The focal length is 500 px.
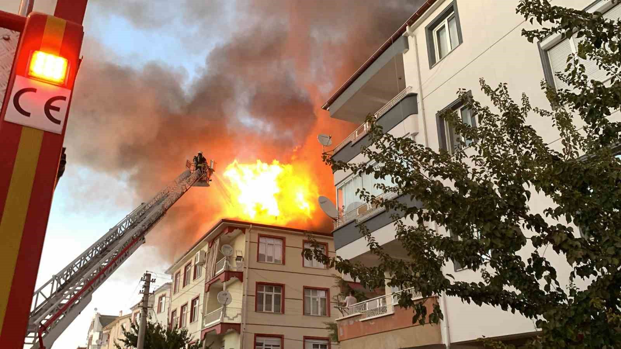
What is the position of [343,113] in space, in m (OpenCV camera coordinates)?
(1.57, -2.89, 23.75)

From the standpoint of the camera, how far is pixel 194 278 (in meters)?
39.3

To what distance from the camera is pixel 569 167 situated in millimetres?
6617

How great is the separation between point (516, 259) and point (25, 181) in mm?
6493

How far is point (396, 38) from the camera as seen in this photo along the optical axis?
1998cm

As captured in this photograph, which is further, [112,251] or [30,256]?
[112,251]

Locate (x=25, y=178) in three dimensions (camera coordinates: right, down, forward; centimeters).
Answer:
(-133, 2, 235)

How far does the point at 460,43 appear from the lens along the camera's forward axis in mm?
16609

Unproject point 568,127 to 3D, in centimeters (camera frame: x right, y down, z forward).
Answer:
(400, -73, 782)

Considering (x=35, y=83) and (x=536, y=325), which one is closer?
(x=35, y=83)

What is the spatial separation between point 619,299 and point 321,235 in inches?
1193

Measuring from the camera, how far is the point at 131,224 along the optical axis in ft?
76.0

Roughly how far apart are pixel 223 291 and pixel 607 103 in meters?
28.8

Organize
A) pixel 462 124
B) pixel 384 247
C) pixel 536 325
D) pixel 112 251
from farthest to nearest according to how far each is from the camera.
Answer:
pixel 112 251 → pixel 384 247 → pixel 462 124 → pixel 536 325

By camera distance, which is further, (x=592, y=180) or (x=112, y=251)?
(x=112, y=251)

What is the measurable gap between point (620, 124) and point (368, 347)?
41.6ft

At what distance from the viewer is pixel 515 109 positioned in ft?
27.5

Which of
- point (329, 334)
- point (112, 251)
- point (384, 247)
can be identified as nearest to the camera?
point (384, 247)

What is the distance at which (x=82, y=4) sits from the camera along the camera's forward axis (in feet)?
9.76

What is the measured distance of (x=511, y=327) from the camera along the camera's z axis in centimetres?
1257

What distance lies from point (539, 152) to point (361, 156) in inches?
495

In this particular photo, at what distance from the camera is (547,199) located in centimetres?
1230

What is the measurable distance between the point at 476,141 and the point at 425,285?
2.78 m
